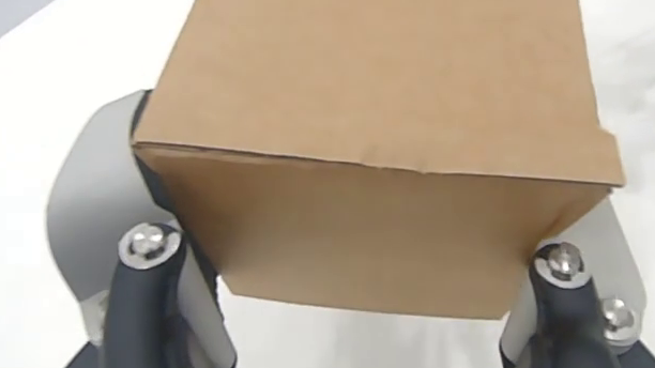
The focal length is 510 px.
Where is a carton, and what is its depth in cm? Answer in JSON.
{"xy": [382, 86], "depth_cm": 8.9}
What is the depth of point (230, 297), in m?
0.209
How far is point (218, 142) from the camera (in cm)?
8.3
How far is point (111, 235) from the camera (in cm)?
8.2
